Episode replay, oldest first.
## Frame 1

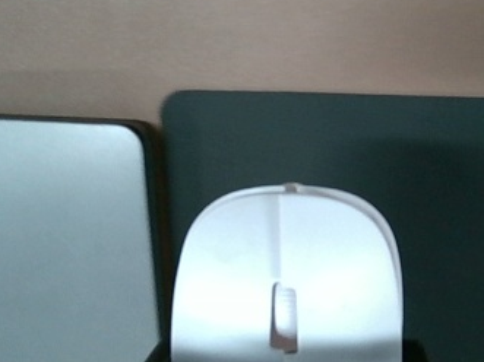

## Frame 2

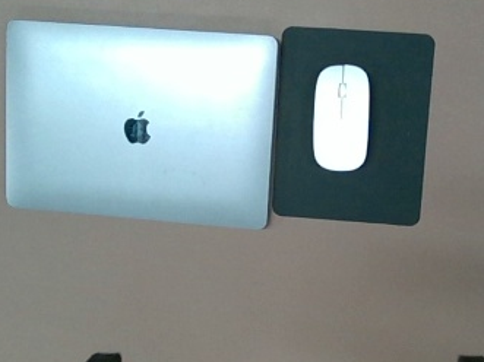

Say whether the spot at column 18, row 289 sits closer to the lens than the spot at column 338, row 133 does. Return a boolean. False
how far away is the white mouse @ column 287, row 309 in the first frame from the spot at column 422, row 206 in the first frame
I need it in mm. 105 mm
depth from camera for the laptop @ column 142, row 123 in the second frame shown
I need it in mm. 644 mm
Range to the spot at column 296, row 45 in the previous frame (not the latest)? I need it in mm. 216 mm
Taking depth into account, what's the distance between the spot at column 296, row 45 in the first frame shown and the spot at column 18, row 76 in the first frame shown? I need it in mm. 122 mm
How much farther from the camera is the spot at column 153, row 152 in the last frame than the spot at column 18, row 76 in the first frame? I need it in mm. 390 mm
